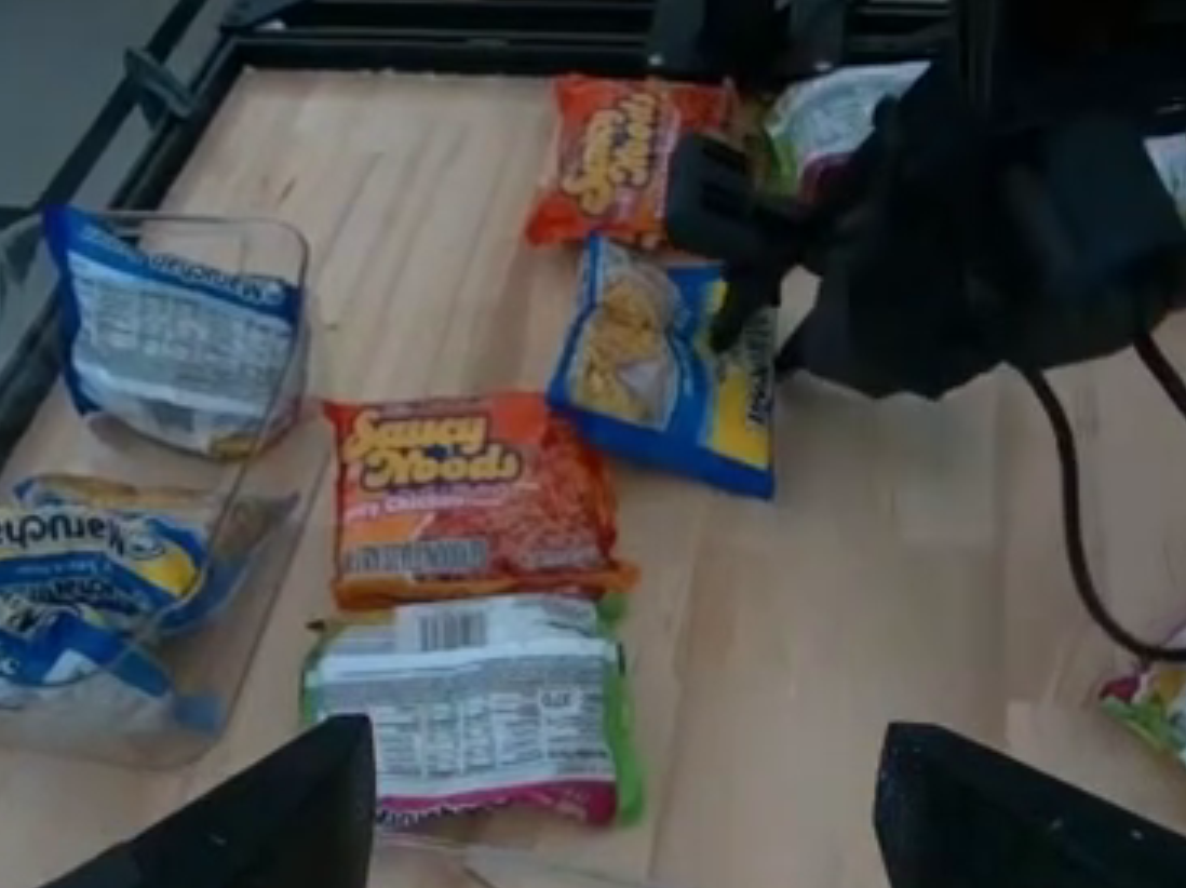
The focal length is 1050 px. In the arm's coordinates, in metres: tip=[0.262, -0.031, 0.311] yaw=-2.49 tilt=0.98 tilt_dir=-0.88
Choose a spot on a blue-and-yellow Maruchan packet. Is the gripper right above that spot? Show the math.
Blue-and-yellow Maruchan packet: pixel (656, 354)
Going straight down, the gripper lands: below the image
Error right in the image ≈ 0.029 m
Error up in the image ≈ 0.354 m
Image right, in the arm's axes = (cos(yaw), sin(yaw)) = (cos(-2.49), sin(-2.49)) = (-0.795, -0.606)
Image up, in the arm's axes = (-sin(yaw), cos(yaw)) = (0.606, -0.795)
Move = error right · image right + error up · image up = 0.029 · (-0.795, -0.606) + 0.354 · (0.606, -0.795) = (0.191, -0.299) m
Target = tip + move = (0.262, -0.031) + (0.191, -0.299) = (0.453, -0.330) m
Distance to move = √(0.191² + (-0.299)²) = 0.355 m
Lined up (within 0.02 m)? 0.355 ≥ 0.02, so no
